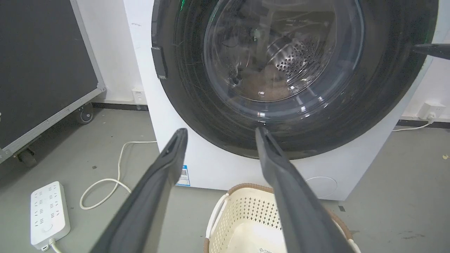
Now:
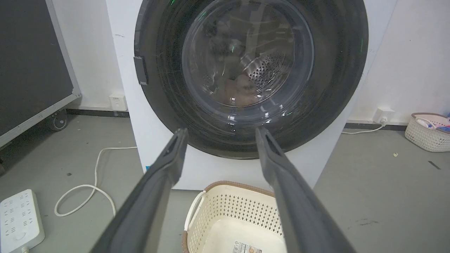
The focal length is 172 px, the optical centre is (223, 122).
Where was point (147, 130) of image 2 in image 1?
[167, 127]
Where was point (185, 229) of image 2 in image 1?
[207, 238]
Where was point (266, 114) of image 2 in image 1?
[303, 109]
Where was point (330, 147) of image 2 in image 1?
[376, 149]
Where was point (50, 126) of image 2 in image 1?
[78, 119]
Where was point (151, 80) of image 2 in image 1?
[170, 73]
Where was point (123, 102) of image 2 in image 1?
[144, 96]
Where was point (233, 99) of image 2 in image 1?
[262, 94]
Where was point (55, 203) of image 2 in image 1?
[80, 196]
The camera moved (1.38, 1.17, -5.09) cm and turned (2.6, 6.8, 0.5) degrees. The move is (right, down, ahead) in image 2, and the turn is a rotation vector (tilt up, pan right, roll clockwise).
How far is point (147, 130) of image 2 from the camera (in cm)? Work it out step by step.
Same point in image 1: (167, 127)
Lens distortion: small
Without the rotation = (167, 127) rotated by (-2.6, -6.8, -0.5) degrees = (143, 136)
Shift in y = 136 - 130 = 6 px, too small to triangulate
Depth by eye: about 49.7 cm
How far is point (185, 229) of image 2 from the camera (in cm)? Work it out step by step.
Same point in image 1: (207, 238)
Lens distortion: small
Without the rotation = (207, 238) rotated by (-2.6, -6.8, -0.5) degrees = (186, 252)
Shift in y = 252 - 229 = 23 px
Pixels from centre = 252 - 122 = 130 px
Depth = (focal length * move down - pixels from centre * move ahead) / shift = (172 * 1.17 - 130 * (-5.09)) / 23 = (201.24 - (-661.7)) / 23 = 862.94 / 23 = 37.5 cm
